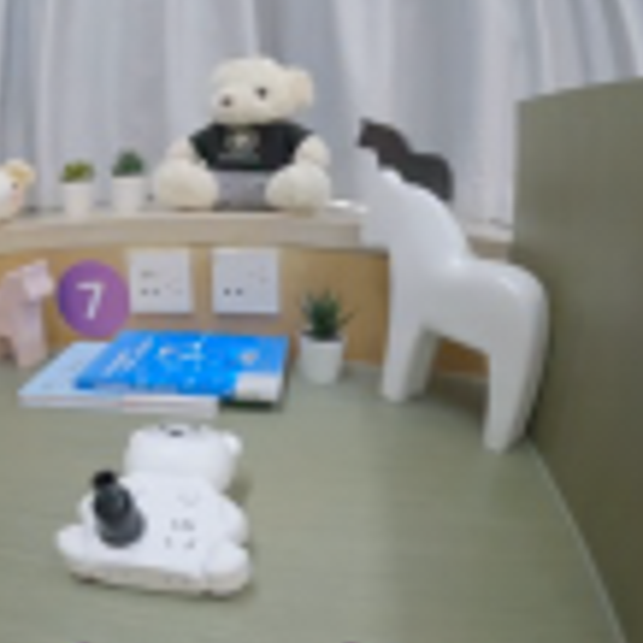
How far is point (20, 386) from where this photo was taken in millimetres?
576

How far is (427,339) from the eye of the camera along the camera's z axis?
58.4cm

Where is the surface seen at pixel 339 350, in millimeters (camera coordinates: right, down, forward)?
(22, 35, 634)

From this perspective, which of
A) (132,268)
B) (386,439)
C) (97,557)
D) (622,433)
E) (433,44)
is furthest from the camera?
(433,44)

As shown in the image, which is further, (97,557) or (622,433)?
(622,433)

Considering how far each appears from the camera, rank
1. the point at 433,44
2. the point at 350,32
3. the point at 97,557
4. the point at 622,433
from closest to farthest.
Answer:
the point at 97,557 → the point at 622,433 → the point at 350,32 → the point at 433,44

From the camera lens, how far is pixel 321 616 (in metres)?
0.291

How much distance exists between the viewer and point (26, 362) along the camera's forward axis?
636 millimetres

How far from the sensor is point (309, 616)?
29.0cm

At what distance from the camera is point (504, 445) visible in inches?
20.34

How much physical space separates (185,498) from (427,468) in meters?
0.244

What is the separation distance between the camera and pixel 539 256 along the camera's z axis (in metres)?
0.554

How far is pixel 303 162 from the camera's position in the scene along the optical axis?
26.43 inches

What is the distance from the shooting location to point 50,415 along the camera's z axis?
1.673ft

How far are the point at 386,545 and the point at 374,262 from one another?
0.383 meters

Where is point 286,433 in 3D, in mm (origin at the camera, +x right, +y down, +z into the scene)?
(-35, 112, 511)

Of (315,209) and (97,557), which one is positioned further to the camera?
(315,209)

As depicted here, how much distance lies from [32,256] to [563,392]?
700mm

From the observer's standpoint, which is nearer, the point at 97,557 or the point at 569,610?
the point at 97,557

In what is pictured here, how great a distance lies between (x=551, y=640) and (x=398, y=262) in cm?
40.5

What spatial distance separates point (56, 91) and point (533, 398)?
3.475 ft

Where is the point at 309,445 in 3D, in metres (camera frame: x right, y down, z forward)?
(-0.010, 0.119, 0.495)

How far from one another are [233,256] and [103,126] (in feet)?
2.239
